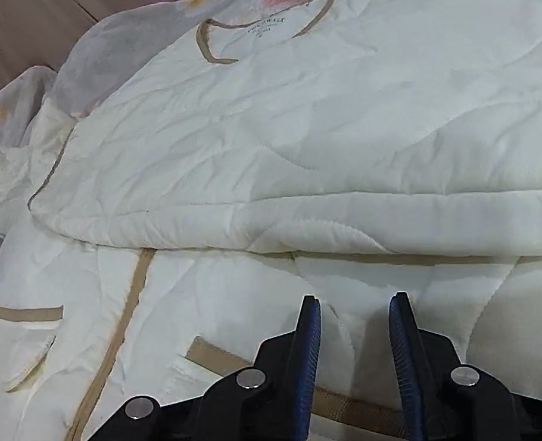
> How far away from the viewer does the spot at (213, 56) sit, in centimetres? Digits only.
31.4
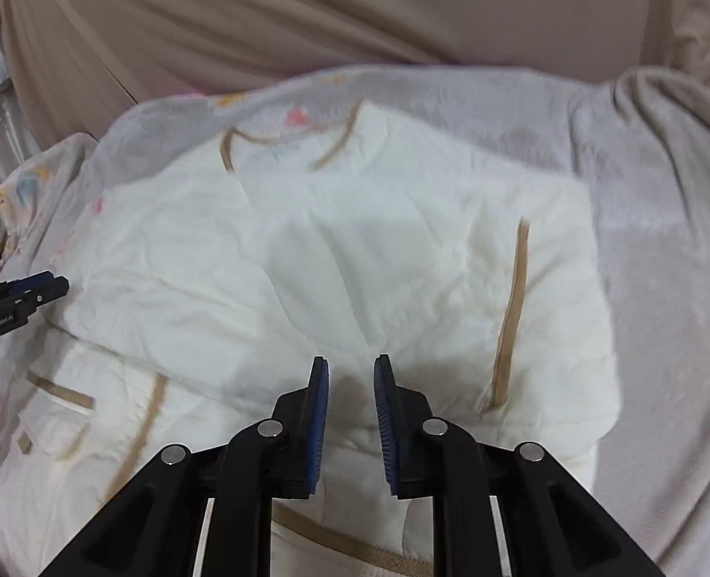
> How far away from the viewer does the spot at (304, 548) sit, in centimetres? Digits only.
9.9
